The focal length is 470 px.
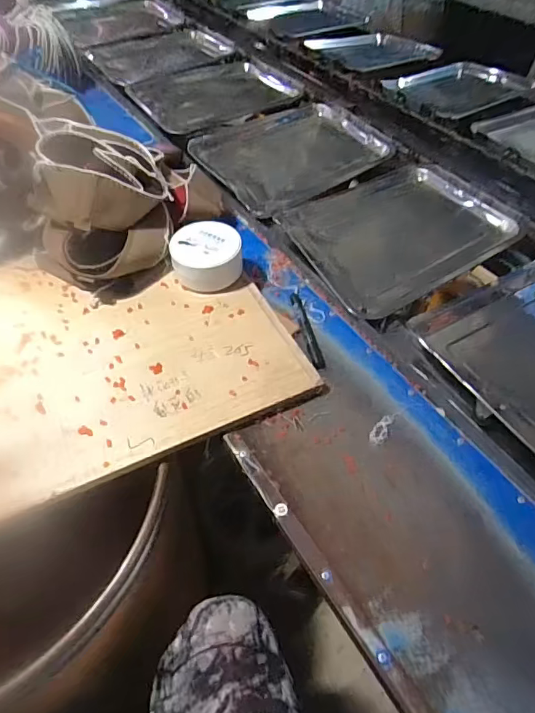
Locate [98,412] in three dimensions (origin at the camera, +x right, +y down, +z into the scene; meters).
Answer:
(-0.202, 0.067, 0.564)

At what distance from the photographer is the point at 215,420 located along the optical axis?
0.57 meters

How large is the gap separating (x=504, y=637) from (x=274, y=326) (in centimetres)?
43.2

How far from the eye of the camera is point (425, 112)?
3.544 ft

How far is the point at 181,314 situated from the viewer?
669 millimetres

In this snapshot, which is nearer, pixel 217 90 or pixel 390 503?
pixel 390 503

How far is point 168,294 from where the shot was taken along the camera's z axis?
693mm

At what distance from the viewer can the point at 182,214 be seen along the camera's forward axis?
760 mm

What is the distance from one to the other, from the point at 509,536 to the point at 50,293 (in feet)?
2.17

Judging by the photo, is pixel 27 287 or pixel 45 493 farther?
pixel 27 287

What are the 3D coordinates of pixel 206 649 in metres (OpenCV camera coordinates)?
(-0.063, 0.305, 0.492)

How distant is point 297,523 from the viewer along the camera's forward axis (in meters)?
0.50

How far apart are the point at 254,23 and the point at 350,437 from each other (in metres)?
1.53

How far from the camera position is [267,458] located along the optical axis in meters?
0.55

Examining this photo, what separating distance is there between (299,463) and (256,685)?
0.727 ft

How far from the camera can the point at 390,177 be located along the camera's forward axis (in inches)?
36.01

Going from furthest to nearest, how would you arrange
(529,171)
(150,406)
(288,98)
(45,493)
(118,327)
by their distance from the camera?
(288,98) > (529,171) > (118,327) > (150,406) > (45,493)

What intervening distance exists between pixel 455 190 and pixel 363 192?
0.17m

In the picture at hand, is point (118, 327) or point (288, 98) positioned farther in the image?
point (288, 98)

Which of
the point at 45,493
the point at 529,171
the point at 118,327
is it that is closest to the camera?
the point at 45,493

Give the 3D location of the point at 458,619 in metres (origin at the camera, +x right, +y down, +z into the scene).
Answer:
(0.180, 0.247, 0.444)

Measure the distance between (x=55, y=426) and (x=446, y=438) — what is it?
1.532 ft

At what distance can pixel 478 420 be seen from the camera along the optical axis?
0.56 metres
